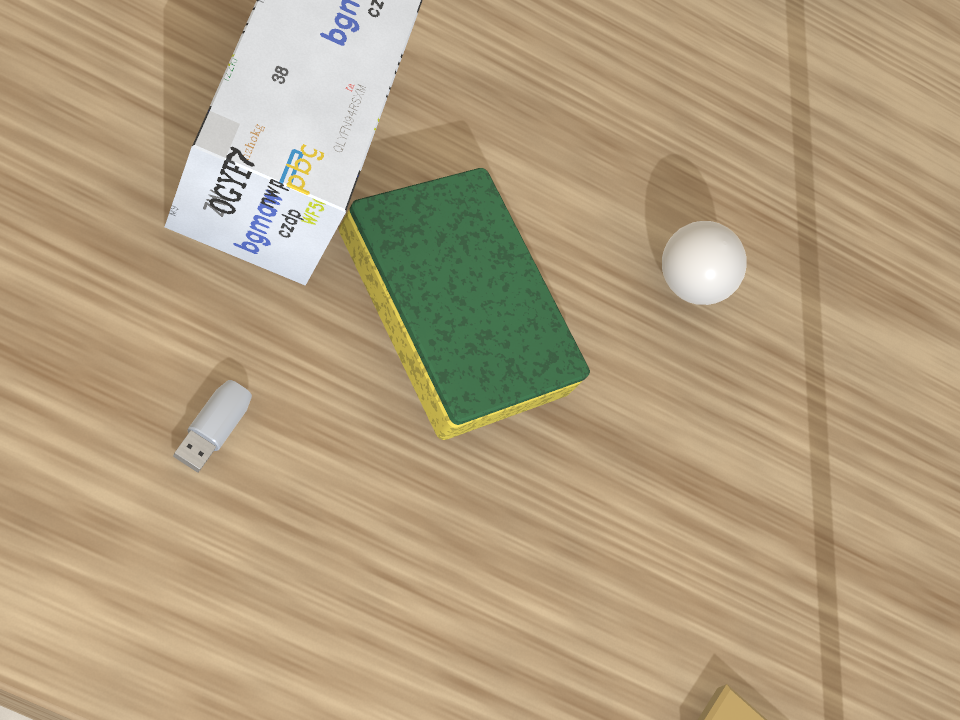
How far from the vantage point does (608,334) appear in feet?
2.20

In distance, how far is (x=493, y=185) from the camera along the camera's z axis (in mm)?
651

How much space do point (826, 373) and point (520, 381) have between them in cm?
18.0

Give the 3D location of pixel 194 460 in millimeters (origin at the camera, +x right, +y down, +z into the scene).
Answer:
(-112, 40, 565)

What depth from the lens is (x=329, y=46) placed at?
0.60 m

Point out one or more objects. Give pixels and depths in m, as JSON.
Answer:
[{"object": "ball", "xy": [704, 262], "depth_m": 0.662}, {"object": "box", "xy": [291, 129], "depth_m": 0.574}]

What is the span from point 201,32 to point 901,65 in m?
0.40

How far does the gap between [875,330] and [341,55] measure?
0.31 m

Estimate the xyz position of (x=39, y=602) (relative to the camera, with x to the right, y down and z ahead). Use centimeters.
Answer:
(-16.2, 8.9, 53.0)

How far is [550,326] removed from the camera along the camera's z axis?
63.0 cm

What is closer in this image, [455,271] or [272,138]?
[272,138]

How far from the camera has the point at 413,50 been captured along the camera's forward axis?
0.70m

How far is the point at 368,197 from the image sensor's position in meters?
0.62

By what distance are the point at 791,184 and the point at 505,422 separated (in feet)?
0.75

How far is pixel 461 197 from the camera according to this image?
2.106 ft

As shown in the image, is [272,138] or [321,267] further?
[321,267]

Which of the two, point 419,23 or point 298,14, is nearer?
point 298,14

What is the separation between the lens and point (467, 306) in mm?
619
